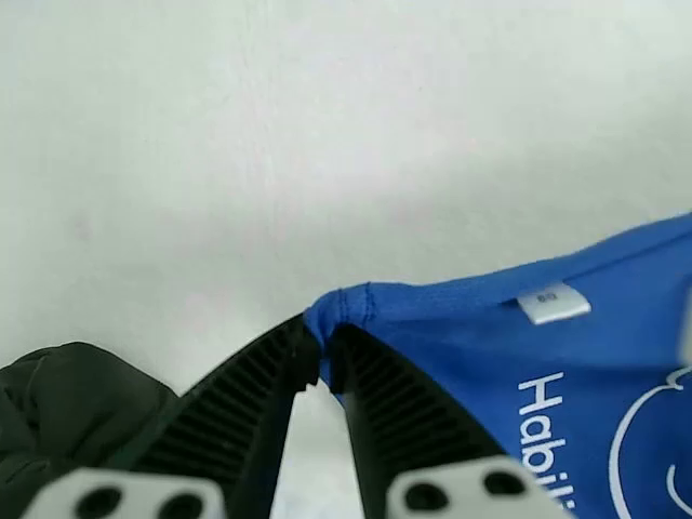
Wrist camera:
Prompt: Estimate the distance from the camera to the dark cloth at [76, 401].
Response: Approx. 22.8 centimetres

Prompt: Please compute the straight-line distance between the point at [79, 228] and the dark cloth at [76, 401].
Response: Approx. 10.0 centimetres

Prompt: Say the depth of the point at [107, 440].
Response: Approx. 22.5 centimetres

